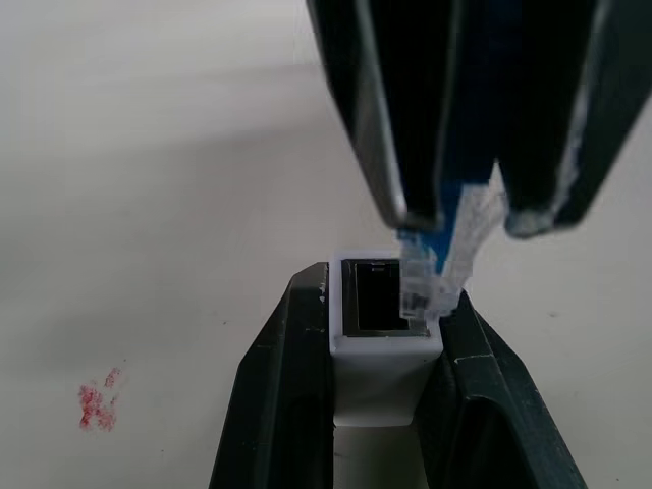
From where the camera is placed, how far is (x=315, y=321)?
69 millimetres

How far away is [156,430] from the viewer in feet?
0.308

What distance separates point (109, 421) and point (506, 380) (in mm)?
89

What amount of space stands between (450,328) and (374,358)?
0.046 ft

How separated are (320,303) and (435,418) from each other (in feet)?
0.090

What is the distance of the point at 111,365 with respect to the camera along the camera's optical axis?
10.2 cm

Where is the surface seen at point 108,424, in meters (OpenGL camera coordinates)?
(-0.052, -0.043, -0.095)

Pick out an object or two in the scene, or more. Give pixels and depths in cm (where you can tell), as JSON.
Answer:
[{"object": "white coupler", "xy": [385, 351], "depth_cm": 6.4}, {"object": "blue cable", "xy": [439, 268]}]

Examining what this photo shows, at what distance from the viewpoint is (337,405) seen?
0.254 ft

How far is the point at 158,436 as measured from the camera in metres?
0.093

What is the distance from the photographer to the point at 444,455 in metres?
0.064

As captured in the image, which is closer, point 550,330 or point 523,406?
point 523,406

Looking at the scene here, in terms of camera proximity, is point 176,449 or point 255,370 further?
point 176,449

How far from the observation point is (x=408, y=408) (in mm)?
78

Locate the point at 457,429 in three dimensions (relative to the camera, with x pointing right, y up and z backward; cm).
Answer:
(2.0, -2.8, -6.0)

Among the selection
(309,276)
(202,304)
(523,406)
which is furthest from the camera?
(202,304)

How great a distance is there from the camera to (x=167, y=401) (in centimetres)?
9.8

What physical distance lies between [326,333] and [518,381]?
0.031 meters
